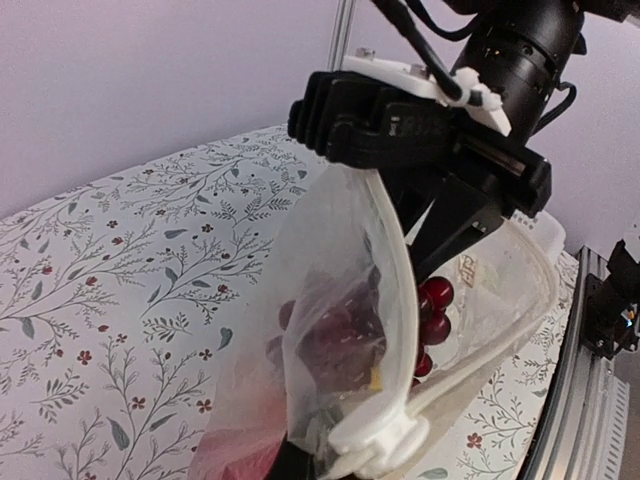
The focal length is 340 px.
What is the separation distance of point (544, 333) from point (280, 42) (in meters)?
0.733

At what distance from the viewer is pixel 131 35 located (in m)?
0.423

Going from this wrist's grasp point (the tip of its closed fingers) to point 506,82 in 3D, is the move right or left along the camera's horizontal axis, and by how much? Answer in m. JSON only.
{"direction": "right", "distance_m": 0.092}

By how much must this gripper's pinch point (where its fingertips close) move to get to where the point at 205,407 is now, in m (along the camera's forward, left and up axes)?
(0.175, 0.100, -0.102)

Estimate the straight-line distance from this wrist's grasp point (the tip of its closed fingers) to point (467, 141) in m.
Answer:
0.128

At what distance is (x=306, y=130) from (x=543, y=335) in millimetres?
454

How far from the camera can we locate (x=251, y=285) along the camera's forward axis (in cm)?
38.8

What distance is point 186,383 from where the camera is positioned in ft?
0.926

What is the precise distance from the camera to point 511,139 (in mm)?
133

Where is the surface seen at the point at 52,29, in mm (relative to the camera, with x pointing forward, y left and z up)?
(321, 376, 293)

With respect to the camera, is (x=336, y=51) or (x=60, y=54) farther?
(x=336, y=51)

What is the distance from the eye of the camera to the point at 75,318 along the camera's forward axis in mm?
303

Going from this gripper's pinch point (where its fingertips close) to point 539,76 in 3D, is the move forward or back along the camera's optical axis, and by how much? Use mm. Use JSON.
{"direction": "forward", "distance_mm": 40}

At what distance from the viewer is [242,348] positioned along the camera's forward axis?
0.312 metres

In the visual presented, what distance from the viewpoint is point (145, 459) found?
0.218 meters

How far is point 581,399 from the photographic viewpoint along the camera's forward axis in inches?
12.09

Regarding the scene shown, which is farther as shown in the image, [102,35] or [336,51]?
[336,51]

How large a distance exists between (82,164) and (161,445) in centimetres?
46.6

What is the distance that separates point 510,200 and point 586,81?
590 mm

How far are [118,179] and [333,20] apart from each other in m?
0.621

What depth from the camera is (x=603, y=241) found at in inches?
21.95

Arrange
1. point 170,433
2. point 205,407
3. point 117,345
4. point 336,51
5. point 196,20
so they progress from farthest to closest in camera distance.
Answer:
point 336,51
point 196,20
point 117,345
point 205,407
point 170,433

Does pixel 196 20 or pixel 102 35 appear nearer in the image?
pixel 102 35

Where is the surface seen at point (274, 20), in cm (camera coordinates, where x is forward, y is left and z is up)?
(61.0, 8.8, 44.7)

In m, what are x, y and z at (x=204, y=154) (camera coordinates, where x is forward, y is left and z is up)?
(0.608, 0.212, 0.153)

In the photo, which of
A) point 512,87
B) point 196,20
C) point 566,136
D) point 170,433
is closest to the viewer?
point 512,87

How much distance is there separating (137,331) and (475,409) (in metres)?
0.361
